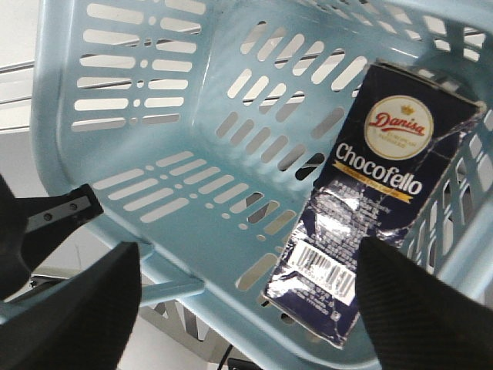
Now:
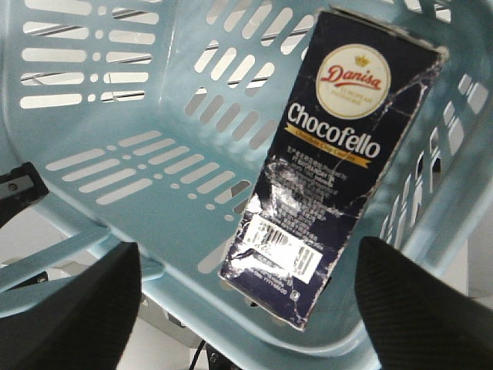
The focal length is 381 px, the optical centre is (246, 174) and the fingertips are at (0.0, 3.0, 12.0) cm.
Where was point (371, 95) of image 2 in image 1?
[415, 140]
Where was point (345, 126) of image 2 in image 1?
[390, 165]
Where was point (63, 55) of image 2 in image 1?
[112, 83]
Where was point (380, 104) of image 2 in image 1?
[423, 148]
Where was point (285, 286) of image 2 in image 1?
[327, 307]
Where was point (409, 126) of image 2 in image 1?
[449, 167]
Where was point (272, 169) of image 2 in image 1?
[318, 199]
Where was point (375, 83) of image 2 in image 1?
[419, 130]
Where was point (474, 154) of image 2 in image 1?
out of view
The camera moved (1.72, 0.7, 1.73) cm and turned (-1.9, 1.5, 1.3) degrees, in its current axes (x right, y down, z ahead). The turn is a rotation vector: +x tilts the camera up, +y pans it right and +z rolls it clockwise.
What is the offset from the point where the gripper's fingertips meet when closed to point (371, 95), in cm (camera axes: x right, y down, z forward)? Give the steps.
Match in image 1: (415, 140)
Lens distortion: small
With the camera's turn undone = (415, 140) rotated by (1.9, -1.5, -1.3) degrees = (403, 124)
Parallax in x = 403 - 371 = 32 px
Pixels from centre = 403 - 246 = 157 px
Depth = (focal length · move right - pixels from centre · move ahead) / parallax = (381 · 1.72 - 157 · 1.73) / 32 = (655.32 - 271.61) / 32 = 383.71 / 32 = 12.0 cm
Right of the camera = (x - centre x) · depth / focal length = (371 - 246) · 12.0 / 381 = 3.9 cm
Down from the camera = (y - centre y) · depth / focal length = (95 - 174) · 12.0 / 381 = -2.5 cm
Offset = (right, down, depth) - fingertips = (3.9, -2.5, 12.0) - (0.0, 3.0, 12.0) = (3.9, -5.5, 0.0) cm
Would closing now pinch that exact spot? no
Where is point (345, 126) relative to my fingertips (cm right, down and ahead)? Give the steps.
Match in image 1: (390, 165)
Lens distortion: small
With the camera's turn undone = (390, 165) rotated by (1.9, -1.5, -1.3) degrees = (379, 149)
Parallax in x = 379 - 345 = 34 px
Pixels from centre = 379 - 246 = 133 px
Depth = (focal length · move right - pixels from centre · move ahead) / parallax = (381 · 1.72 - 133 · 1.73) / 34 = (655.32 - 230.09) / 34 = 425.23 / 34 = 12.5 cm
Right of the camera = (x - centre x) · depth / focal length = (345 - 246) · 12.5 / 381 = 3.2 cm
Down from the camera = (y - centre y) · depth / focal length = (126 - 174) · 12.5 / 381 = -1.6 cm
Offset = (right, down, depth) - fingertips = (3.2, -1.6, 12.5) - (0.0, 3.0, 12.0) = (3.2, -4.6, 0.5) cm
Would closing now pinch that exact spot? no
